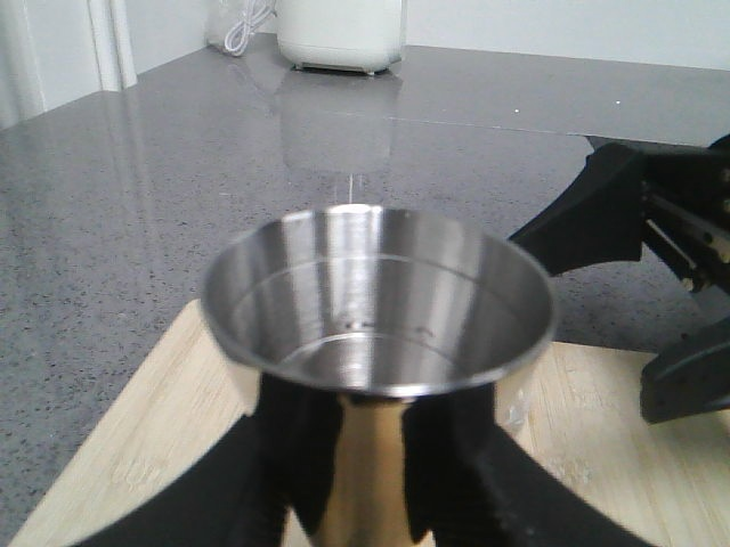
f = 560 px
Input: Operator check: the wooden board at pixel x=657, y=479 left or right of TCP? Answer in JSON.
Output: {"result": "right"}
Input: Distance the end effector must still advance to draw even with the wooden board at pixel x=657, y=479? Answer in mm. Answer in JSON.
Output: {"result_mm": 78}
